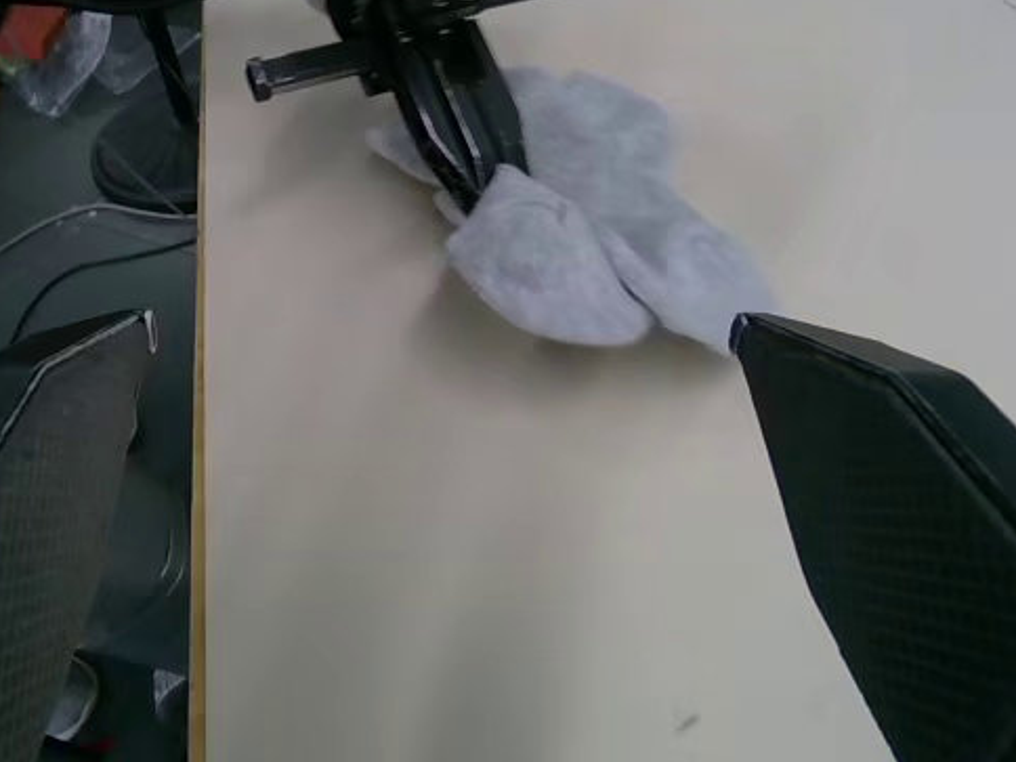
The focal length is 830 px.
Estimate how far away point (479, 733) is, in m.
0.182
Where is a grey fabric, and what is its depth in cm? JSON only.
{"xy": [597, 139], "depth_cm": 30.7}
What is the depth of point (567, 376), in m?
0.242
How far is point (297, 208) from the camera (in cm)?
32.3
